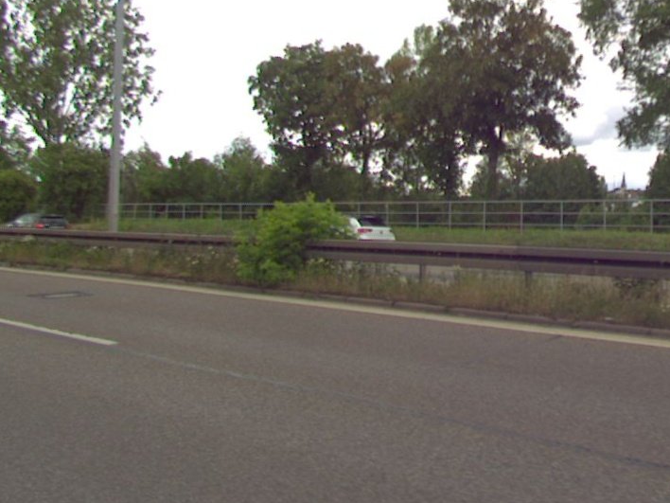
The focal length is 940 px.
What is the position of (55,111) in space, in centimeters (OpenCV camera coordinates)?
(-2283, -1156, 8435)

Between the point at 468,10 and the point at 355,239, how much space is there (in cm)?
2794

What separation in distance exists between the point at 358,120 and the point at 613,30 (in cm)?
2015

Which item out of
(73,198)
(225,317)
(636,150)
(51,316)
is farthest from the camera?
(73,198)

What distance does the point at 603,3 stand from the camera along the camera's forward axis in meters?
33.6

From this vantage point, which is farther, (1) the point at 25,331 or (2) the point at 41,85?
(2) the point at 41,85

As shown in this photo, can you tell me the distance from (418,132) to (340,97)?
16.9ft

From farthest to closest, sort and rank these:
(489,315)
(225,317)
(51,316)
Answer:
1. (51,316)
2. (225,317)
3. (489,315)

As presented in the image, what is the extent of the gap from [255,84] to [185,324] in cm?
4619

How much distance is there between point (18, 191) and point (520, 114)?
4366 centimetres

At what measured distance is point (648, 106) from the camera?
36246mm

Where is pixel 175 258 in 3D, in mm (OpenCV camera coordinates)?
(-2868, 88, 18577)

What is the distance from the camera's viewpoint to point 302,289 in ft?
47.0

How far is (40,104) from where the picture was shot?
75.2 m

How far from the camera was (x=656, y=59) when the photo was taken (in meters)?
33.1

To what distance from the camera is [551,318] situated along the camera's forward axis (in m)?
10.4

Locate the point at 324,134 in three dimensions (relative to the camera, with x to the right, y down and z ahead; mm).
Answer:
(-490, -6452, 54689)

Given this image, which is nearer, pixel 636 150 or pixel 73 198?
pixel 636 150

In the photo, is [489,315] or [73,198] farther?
[73,198]

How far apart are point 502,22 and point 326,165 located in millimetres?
18701

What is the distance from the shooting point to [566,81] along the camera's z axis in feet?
133

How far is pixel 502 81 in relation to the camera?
39.8 meters

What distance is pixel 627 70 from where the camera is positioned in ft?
111
